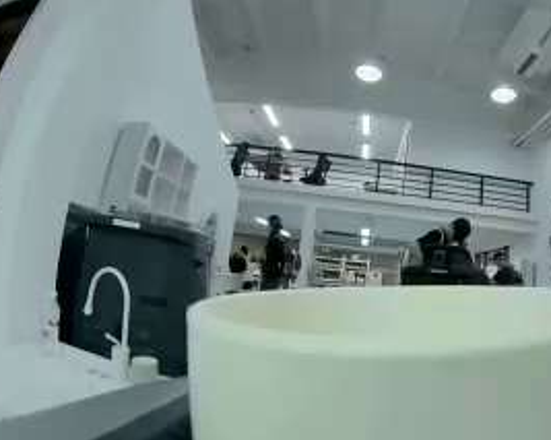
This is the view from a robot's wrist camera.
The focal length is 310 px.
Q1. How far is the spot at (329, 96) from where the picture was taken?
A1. 22.8 feet

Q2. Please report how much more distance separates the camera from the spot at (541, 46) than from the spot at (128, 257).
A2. 6.2 feet

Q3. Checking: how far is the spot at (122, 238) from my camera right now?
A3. 4.7 feet

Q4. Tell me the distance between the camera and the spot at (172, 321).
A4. 4.6 feet

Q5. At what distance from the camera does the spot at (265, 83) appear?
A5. 23.9 feet

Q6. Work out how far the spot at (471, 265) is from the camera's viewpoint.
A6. 4.6 feet

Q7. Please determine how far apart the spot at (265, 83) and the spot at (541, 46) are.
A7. 19.3 feet

